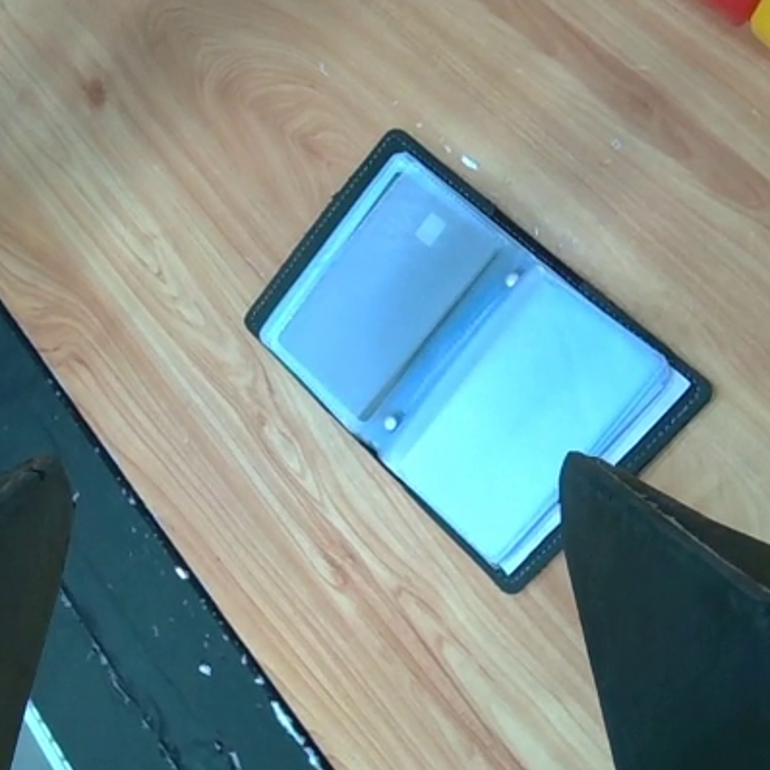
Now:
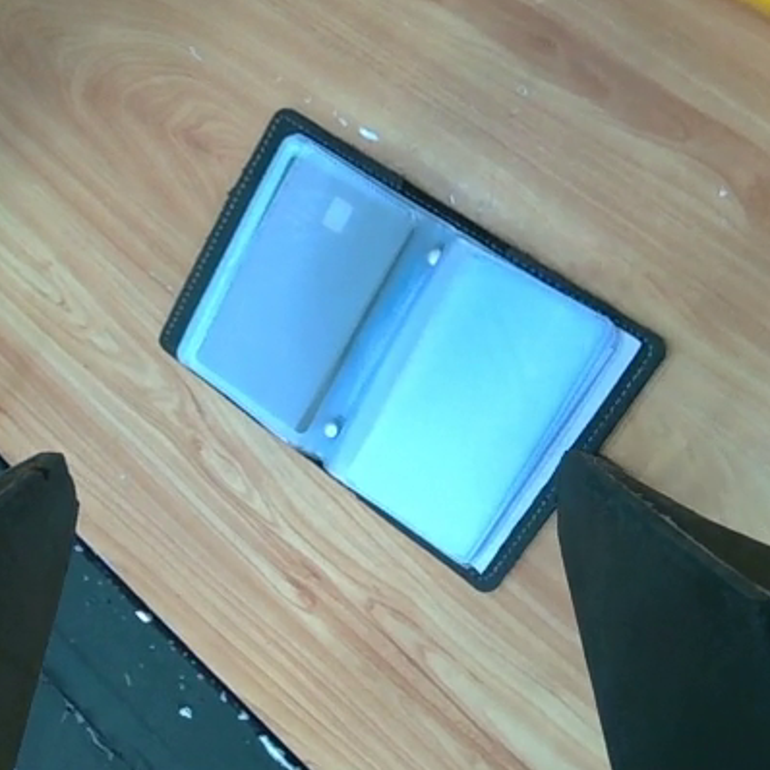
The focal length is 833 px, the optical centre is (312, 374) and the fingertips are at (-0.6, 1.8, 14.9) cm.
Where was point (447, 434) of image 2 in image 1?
[497, 441]
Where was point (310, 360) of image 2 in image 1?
[382, 357]
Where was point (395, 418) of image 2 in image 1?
[452, 420]
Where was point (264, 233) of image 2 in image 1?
[360, 236]
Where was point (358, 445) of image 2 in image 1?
[413, 441]
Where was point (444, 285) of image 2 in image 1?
[517, 306]
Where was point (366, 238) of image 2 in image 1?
[452, 254]
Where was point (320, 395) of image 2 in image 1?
[386, 390]
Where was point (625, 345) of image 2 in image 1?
[675, 383]
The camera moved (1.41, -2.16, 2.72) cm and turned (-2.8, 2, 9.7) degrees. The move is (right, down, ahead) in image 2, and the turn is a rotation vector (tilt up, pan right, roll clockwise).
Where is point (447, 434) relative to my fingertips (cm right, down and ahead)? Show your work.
In image 1: (497, 441)
Lens distortion: small
Corrected for the turn = (497, 441) rotated by (2.8, -2, -9.7) degrees = (472, 371)
Parallax in y = 371 - 434 = -63 px
Pixels from centre = 371 - 374 = -3 px
Depth = (focal length * move down - pixels from centre * move ahead) / parallax = (833 * (-2.16) - (-3) * 2.72) / (-63) = (-1799.28 - (-8.16)) / (-63) = -1791.12 / (-63) = 28.4 cm
Right of the camera = (x - centre x) * depth / focal length = (447 - 312) * 28.4 / 833 = 4.6 cm
Down from the camera = (y - centre y) * depth / focal length = (434 - 374) * 28.4 / 833 = 2.0 cm
Offset = (right, down, depth) - fingertips = (4.6, 2.0, 28.4) - (-0.6, 1.8, 14.9) = (5.2, 0.2, 13.5) cm
Is that point where the fingertips would close? no
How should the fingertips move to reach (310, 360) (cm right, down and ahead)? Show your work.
In image 1: (382, 357)
Lens distortion: small
Corrected for the turn = (382, 357) rotated by (2.8, -2, -9.7) degrees = (346, 307)
Parallax in y = 307 - 360 = -53 px
Pixels from centre = 307 - 374 = -67 px
Depth = (focal length * move down - pixels from centre * move ahead) / parallax = (833 * (-2.16) - (-67) * 2.72) / (-53) = (-1799.28 - (-182.24)) / (-53) = -1617.04 / (-53) = 30.5 cm
Right of the camera = (x - centre x) * depth / focal length = (310 - 312) * 30.5 / 833 = -0.1 cm
Down from the camera = (y - centre y) * depth / focal length = (360 - 374) * 30.5 / 833 = -0.5 cm
Offset = (right, down, depth) - fingertips = (-0.1, -0.5, 30.5) - (-0.6, 1.8, 14.9) = (0.5, -2.3, 15.6) cm
Is that point where the fingertips would close? no
